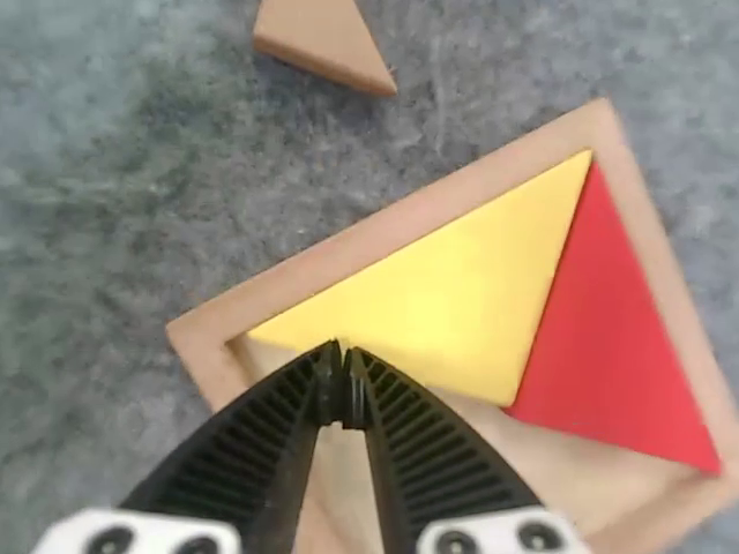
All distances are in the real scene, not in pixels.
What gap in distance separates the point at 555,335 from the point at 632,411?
32 millimetres

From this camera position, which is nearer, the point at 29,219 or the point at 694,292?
the point at 29,219

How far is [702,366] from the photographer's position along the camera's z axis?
0.479 ft

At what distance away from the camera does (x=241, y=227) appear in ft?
0.42

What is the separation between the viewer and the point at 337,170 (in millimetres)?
130

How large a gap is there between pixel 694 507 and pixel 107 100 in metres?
0.19

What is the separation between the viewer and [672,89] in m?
0.15

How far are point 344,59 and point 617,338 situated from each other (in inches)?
3.94

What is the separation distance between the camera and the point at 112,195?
0.396 ft

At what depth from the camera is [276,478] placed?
0.282ft

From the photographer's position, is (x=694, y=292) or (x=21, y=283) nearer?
(x=21, y=283)

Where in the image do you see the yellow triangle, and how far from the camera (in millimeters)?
[450, 299], 134 millimeters

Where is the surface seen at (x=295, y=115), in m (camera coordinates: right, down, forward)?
(-0.021, -0.040, 0.128)

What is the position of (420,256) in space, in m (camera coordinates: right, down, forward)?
(0.010, -0.005, 0.131)

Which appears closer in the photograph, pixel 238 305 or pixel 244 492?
pixel 244 492

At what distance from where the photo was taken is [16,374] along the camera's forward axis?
0.12 metres

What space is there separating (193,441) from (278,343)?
4.0 cm

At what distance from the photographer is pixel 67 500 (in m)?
0.12
